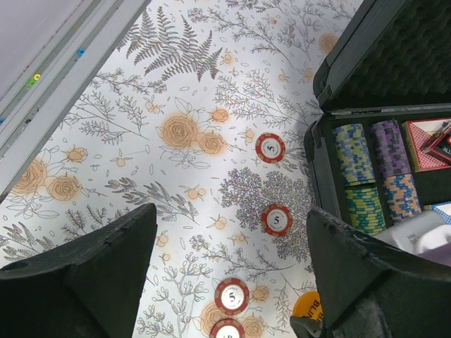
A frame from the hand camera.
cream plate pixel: no cream plate in view
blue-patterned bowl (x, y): no blue-patterned bowl visible
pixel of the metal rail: (39, 105)
